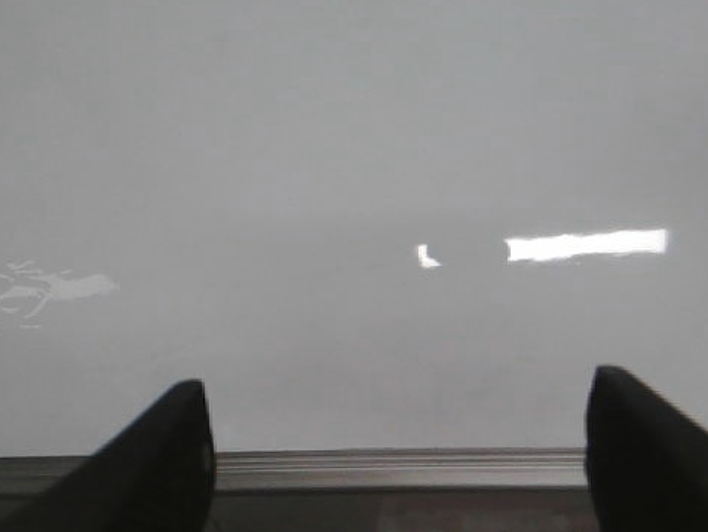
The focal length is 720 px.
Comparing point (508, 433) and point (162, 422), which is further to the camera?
point (508, 433)

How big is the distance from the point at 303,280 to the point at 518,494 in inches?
5.73

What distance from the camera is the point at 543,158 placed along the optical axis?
0.338m

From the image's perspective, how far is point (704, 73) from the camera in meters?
0.324

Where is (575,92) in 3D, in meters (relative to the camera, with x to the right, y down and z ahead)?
(0.104, -0.081, 0.334)

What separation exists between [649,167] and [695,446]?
270 millimetres

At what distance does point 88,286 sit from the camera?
37.8 cm

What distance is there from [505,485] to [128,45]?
0.928 feet

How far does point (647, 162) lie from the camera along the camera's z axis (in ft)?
1.084

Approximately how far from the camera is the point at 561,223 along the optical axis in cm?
33.8

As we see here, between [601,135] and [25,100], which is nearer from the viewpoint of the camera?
[601,135]

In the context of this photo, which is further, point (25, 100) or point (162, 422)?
point (25, 100)

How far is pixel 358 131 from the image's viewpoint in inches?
13.84

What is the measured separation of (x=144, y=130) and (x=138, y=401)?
0.445 ft

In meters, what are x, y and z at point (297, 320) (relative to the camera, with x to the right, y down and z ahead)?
(-0.027, 0.026, 0.361)

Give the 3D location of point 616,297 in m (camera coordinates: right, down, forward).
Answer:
(0.123, 0.015, 0.336)

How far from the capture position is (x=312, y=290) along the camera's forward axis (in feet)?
1.178

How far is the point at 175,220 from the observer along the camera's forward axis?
14.54 inches

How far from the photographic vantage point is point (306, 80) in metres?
0.354

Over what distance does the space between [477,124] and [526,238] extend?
5.9 cm

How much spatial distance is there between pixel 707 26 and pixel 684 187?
7.5 cm

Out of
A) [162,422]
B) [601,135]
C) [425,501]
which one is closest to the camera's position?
[162,422]

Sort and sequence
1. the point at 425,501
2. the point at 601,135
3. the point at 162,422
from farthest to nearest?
the point at 425,501 > the point at 601,135 > the point at 162,422
